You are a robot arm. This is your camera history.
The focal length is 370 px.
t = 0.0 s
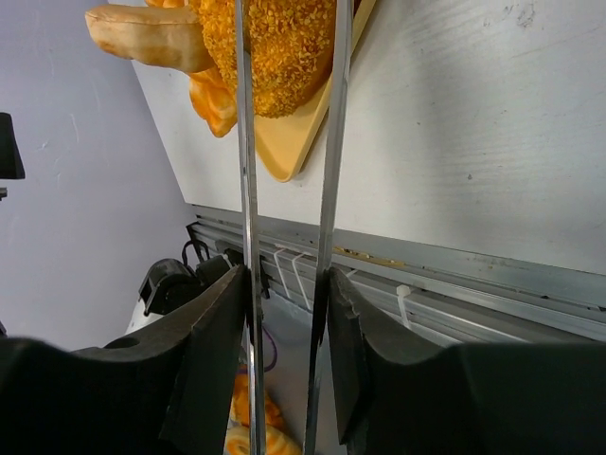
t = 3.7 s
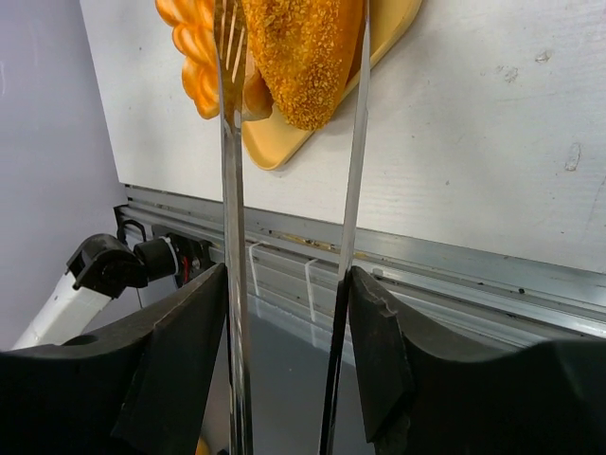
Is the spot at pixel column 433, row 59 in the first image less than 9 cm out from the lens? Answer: No.
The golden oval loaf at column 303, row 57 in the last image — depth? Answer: Approximately 21.9 cm.
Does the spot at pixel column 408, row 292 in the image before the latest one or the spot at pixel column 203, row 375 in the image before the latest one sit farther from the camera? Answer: The farther one is the spot at pixel column 408, row 292 in the image before the latest one.
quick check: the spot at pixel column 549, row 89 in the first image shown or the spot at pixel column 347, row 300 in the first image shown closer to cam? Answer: The spot at pixel column 347, row 300 in the first image shown, it seems.
